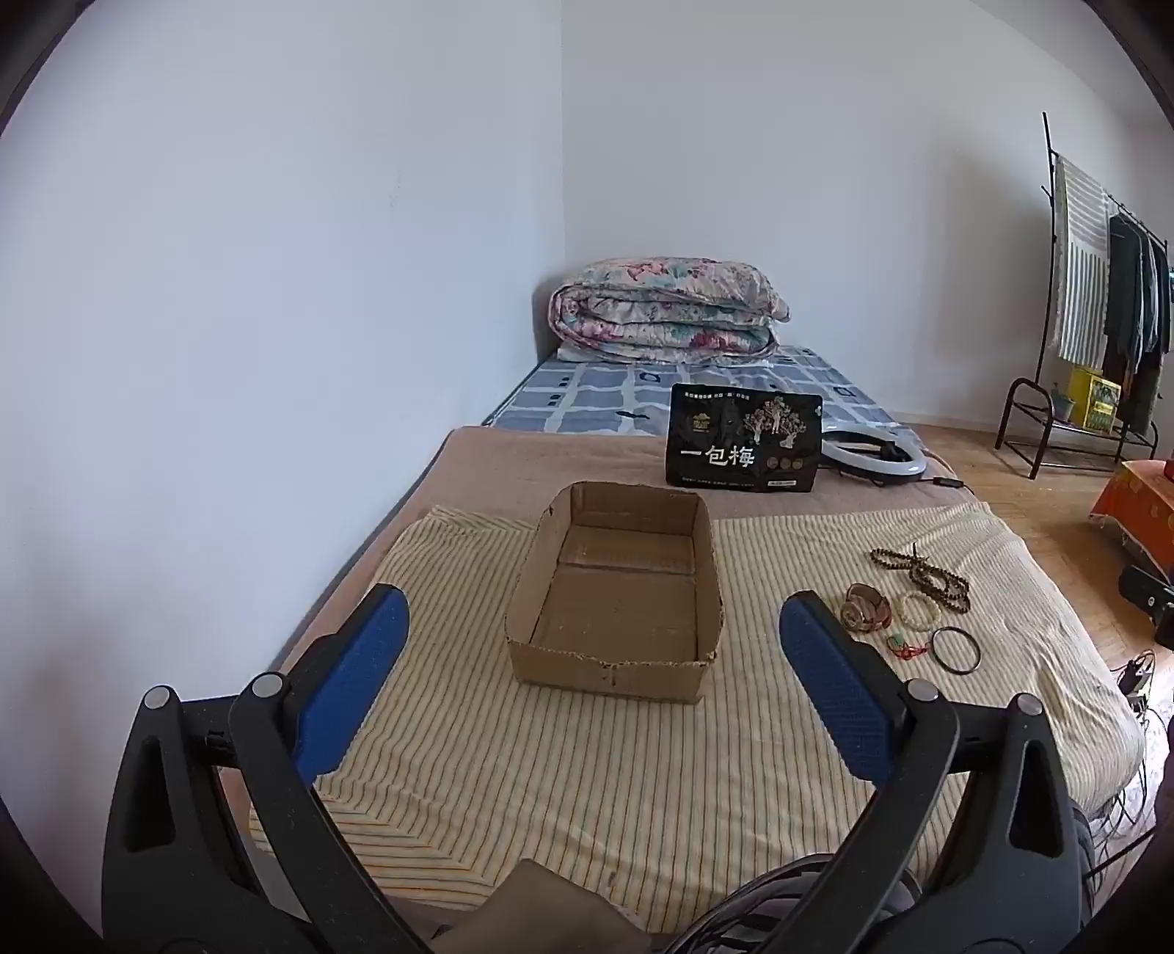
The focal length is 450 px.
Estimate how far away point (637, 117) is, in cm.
140.5
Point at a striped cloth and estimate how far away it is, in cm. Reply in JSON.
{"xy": [467, 773], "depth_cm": 27.7}
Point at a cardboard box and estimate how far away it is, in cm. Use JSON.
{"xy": [613, 607], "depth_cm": 44.0}
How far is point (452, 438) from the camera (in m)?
0.792
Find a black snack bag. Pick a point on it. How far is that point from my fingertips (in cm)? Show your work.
Where the fingertips would meet: at (588, 581), depth ~ 13.1 cm
Black snack bag: at (731, 439), depth ~ 64.0 cm
Forward = object depth - fingertip depth = 64.0 - 13.1 = 50.9 cm
Right of the fingertips ~ 20.9 cm
Down from the fingertips ~ -7.0 cm
Total distance = sqrt(forward**2 + right**2 + down**2) = sqrt(50.9**2 + 20.9**2 + (-7.0)**2) = 55.5 cm
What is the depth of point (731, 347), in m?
1.331
